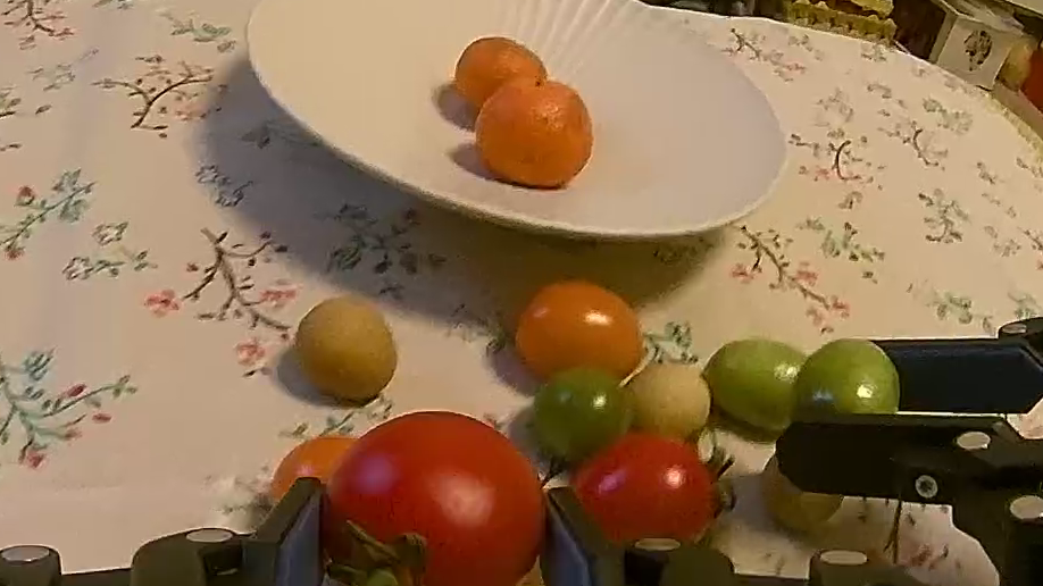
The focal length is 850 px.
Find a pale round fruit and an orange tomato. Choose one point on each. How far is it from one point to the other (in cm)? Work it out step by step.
Pale round fruit: pixel (341, 337), depth ≈ 22.5 cm
Orange tomato: pixel (574, 323), depth ≈ 23.9 cm
Gap in the image plane ≈ 6.5 cm
Depth gap = 23.9 - 22.5 = 1.4 cm
Distance = √(gap in the image plane² + depth gap²) = √(6.5² + 1.4²) = 6.6 cm
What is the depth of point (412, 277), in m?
0.275
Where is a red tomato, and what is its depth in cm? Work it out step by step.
Position in the image: (435, 476)
Edges: (326, 517), (543, 517)
Span in the image = 543 - 326 = 217 px
Real span ≈ 3.6 cm
Depth = focal length × real span / span in the image = 850 × 3.6 / 217 = 14.1 cm
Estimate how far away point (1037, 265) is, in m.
0.350
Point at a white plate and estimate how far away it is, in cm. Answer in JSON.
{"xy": [359, 41], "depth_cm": 33.6}
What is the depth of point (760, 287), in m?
0.295
